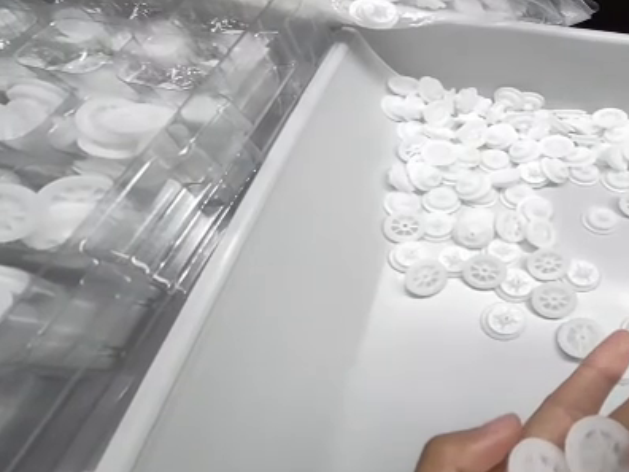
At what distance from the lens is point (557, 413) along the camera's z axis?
0.18 m

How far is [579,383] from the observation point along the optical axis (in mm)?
183

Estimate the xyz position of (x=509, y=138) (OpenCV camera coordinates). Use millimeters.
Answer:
(141, -90, 359)

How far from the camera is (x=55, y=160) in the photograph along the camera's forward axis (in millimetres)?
263

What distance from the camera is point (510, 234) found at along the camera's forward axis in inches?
13.03

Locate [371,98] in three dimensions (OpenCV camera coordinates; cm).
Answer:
(3.6, -12.8, 36.2)

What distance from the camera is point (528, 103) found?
14.03 inches

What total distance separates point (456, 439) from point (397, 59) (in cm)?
32.0

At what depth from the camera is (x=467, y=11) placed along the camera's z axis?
1.012ft

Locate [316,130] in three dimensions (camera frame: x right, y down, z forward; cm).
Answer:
(-0.1, -8.4, 32.4)

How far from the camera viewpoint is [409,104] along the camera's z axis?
1.194 feet

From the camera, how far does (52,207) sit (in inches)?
9.39

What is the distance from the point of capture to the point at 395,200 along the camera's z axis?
0.35m
